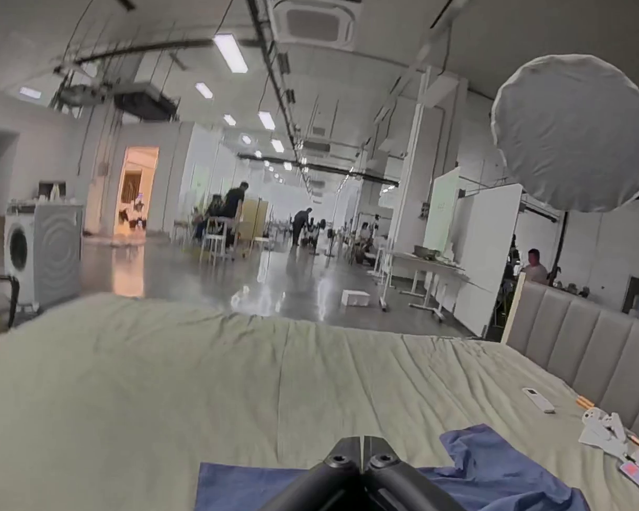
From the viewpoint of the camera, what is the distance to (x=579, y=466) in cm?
37.2

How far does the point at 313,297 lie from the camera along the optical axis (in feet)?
12.419

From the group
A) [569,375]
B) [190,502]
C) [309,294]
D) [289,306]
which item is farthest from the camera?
[309,294]

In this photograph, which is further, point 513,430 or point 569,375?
point 569,375

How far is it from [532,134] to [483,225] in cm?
242.4

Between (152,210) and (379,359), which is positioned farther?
(152,210)

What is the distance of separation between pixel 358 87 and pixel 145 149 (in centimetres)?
558.3

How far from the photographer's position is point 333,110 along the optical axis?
26.691 ft

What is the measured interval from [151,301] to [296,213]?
22.217 ft

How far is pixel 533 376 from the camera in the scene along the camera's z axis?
871 millimetres

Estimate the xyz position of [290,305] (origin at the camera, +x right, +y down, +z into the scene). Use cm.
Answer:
(-33.0, 55.7, 330.0)

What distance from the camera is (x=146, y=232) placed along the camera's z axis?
670.5 cm

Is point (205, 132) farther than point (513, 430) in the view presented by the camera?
Yes

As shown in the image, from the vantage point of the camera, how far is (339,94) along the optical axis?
763.4 centimetres

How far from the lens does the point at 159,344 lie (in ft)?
2.512

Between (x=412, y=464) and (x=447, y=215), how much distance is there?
166.03 inches

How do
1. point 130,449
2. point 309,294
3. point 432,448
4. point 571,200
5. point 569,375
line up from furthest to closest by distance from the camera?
point 309,294, point 571,200, point 569,375, point 432,448, point 130,449

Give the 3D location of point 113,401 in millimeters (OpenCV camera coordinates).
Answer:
(-434, 268, 467)

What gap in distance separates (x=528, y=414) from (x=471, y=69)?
279.39 inches

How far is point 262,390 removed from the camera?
0.630 meters

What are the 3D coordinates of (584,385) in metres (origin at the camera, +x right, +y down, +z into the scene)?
(0.970, 0.440, 0.714)

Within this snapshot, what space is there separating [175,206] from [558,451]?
768.2 centimetres

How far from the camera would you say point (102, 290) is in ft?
8.876
